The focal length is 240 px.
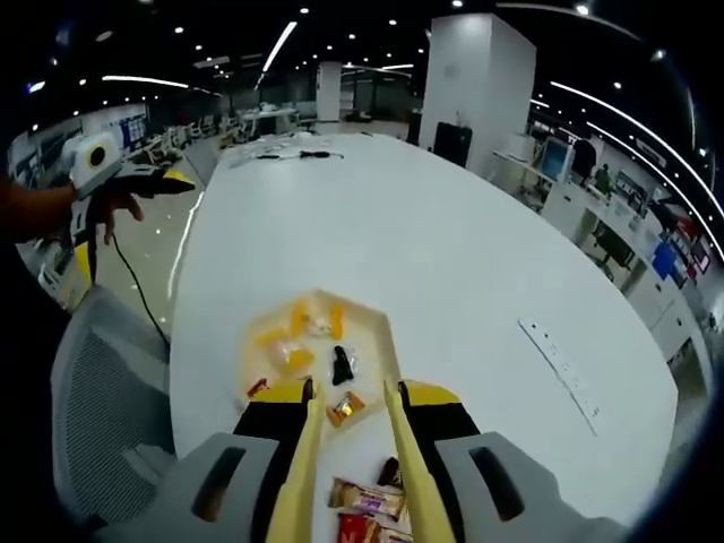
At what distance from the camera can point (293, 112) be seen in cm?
444.2

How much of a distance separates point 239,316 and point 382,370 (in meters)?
0.236

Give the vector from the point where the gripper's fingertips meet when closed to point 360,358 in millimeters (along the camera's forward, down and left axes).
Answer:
(177, 53, 8)

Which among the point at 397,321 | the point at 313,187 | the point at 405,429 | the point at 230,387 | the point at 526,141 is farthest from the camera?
the point at 526,141

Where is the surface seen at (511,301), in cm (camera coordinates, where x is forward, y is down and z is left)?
(40.5, 5.1, -30.8)

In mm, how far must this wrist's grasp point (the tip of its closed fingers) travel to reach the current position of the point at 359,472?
177

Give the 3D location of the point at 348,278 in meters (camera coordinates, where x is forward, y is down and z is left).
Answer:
(0.426, 0.005, 0.016)

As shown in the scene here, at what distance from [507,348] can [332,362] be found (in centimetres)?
28.1

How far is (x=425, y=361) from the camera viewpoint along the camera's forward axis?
31.2 centimetres

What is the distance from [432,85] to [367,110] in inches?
132.19

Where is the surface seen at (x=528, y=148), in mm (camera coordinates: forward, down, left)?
(1732, -1313, -1763)

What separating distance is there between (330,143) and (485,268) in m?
1.193

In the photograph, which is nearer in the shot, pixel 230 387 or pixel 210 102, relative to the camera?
pixel 230 387

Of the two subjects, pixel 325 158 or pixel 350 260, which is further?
pixel 325 158

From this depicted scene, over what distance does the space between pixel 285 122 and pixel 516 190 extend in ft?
15.669

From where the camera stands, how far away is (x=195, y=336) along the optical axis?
0.307 m

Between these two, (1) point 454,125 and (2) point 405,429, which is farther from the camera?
(1) point 454,125

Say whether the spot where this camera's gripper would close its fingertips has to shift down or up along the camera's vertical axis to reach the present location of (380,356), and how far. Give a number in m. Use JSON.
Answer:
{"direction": "down", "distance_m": 0.052}

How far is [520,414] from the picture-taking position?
0.787 ft

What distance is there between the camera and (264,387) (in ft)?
0.813

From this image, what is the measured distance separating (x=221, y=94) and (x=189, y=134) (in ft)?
4.164

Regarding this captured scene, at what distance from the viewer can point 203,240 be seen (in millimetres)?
492

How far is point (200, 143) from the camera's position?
0.887m

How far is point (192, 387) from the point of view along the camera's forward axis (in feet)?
0.812

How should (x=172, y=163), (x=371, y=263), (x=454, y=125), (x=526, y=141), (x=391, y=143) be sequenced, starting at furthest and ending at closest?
(x=172, y=163), (x=454, y=125), (x=526, y=141), (x=391, y=143), (x=371, y=263)

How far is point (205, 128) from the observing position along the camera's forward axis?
418.3 cm

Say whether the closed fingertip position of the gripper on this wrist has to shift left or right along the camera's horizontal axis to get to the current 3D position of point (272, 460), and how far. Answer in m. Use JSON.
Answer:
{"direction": "left", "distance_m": 0.035}
